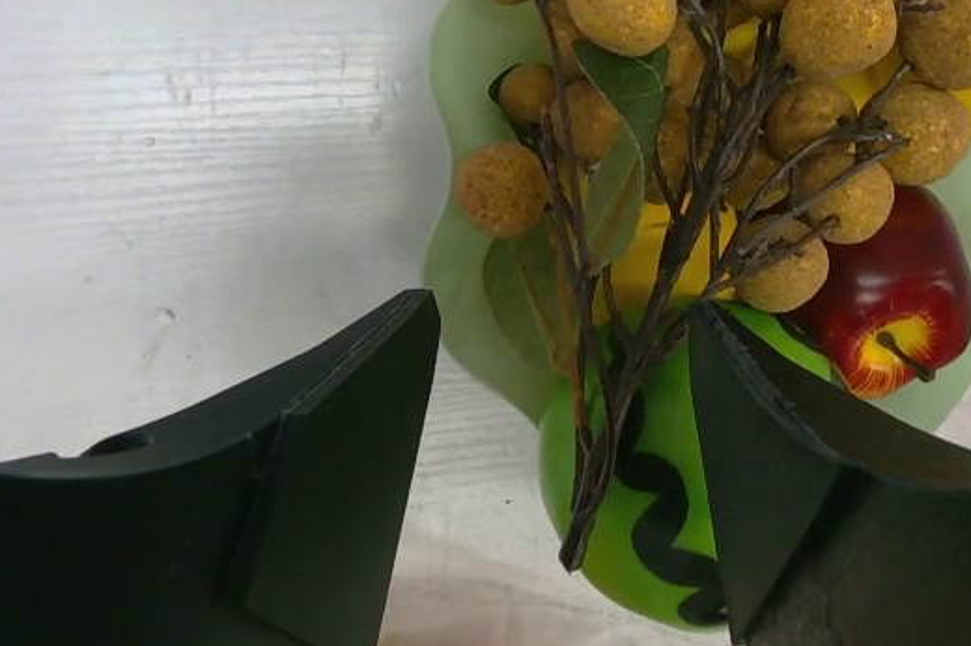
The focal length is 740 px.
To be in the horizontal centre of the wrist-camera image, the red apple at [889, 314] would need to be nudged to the left.
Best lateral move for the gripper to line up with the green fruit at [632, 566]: right.
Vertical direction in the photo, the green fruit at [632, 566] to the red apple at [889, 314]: up.
